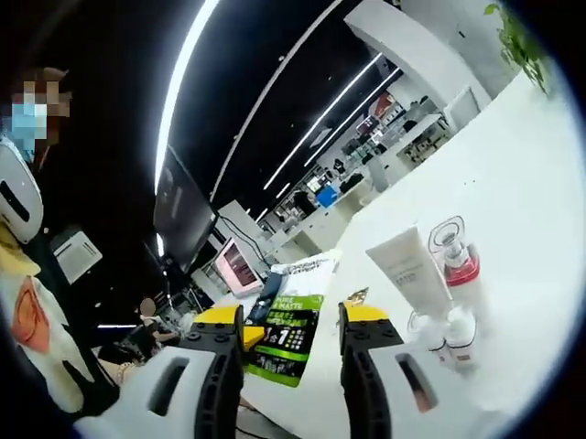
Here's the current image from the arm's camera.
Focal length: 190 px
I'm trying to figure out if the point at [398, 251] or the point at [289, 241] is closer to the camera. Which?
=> point at [398, 251]
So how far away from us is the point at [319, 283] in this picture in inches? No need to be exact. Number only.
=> 8
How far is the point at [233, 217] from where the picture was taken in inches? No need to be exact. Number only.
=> 200
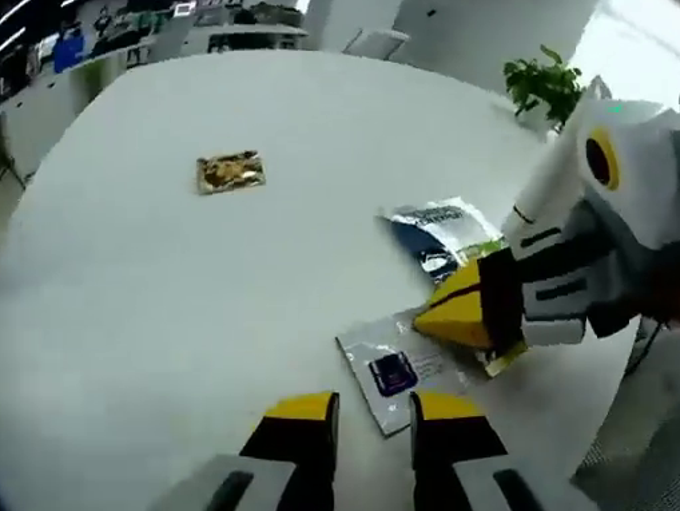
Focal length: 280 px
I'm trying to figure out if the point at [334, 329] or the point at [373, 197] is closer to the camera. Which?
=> point at [334, 329]
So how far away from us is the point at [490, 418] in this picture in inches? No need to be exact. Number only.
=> 5
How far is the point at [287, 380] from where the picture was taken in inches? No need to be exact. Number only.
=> 5
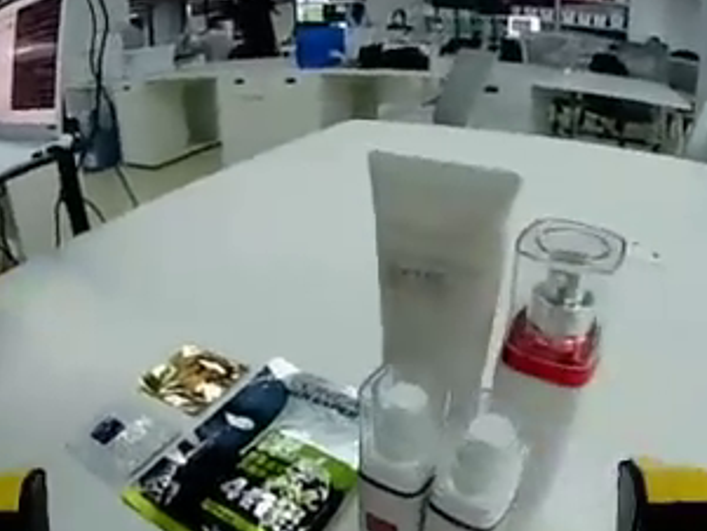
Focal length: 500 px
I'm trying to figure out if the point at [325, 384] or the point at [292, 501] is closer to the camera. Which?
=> point at [292, 501]
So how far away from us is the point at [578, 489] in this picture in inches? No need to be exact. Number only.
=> 10
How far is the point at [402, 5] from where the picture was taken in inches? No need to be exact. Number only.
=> 213
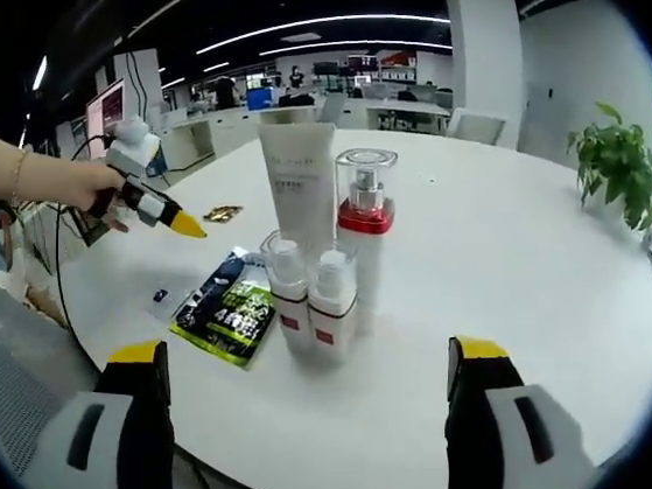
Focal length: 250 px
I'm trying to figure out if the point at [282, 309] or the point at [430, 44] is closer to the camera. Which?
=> point at [282, 309]
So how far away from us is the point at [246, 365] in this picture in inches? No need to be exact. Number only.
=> 8
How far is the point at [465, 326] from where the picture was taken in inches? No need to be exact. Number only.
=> 9
